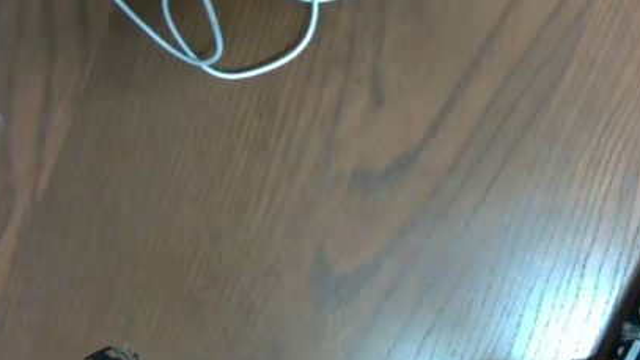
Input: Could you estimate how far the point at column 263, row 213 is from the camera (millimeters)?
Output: 340 mm
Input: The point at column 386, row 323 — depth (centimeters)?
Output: 33.2 cm
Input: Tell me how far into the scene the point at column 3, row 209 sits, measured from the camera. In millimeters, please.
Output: 362 mm
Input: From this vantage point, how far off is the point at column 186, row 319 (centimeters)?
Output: 34.9 cm
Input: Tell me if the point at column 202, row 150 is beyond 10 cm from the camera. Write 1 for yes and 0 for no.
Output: 1
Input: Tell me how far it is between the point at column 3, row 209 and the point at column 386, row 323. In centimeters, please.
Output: 26.4 cm
